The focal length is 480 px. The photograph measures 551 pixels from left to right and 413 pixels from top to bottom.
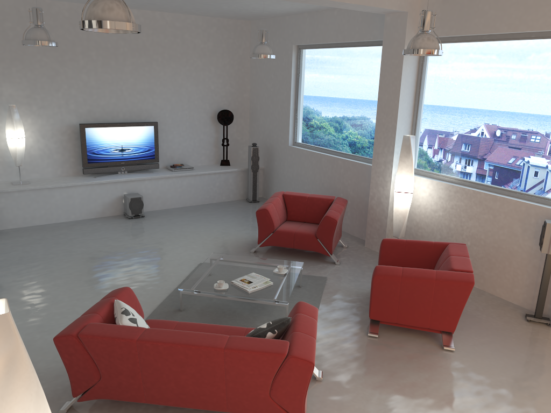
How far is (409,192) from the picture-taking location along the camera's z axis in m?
6.18

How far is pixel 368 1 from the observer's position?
5.68 metres

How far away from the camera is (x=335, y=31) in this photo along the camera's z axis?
7531mm

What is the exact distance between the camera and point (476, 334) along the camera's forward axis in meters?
4.84

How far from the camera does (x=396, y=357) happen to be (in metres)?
4.39

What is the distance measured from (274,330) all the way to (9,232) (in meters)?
5.69

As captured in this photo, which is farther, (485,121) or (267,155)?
(267,155)

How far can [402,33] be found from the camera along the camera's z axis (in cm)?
619

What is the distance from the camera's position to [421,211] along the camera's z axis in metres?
6.53

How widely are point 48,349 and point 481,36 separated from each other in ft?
18.7

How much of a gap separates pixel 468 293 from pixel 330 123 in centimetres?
438

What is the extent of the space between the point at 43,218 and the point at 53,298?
2.90 metres

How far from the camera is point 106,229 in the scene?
25.0 ft

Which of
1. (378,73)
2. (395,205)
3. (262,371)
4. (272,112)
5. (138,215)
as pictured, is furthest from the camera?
(272,112)

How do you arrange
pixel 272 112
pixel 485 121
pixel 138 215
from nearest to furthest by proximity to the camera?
pixel 485 121 < pixel 138 215 < pixel 272 112

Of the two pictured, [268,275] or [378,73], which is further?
[378,73]

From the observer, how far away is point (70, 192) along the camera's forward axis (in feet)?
25.9

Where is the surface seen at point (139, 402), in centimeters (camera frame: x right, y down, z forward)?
(-98, 141, 343)

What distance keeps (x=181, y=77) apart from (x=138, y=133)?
140 centimetres

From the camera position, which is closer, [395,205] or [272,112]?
[395,205]

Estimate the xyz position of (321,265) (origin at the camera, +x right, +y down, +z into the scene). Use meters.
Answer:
(0.62, 0.80, 6.46)

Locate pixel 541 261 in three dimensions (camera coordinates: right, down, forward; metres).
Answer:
(2.90, 0.60, 5.22)

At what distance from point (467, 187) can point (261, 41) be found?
3553 millimetres
